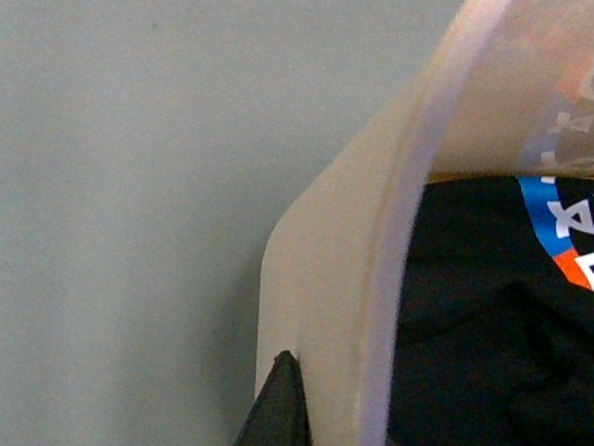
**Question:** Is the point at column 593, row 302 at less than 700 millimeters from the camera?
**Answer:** Yes.

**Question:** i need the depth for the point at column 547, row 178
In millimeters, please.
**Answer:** 286 millimeters.

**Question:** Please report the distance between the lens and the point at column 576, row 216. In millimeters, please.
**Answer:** 287 millimeters.

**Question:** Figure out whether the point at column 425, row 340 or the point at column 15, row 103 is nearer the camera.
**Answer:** The point at column 425, row 340.

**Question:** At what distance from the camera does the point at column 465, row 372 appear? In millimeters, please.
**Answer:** 285 millimeters.

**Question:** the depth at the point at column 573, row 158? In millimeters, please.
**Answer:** 266 millimeters.

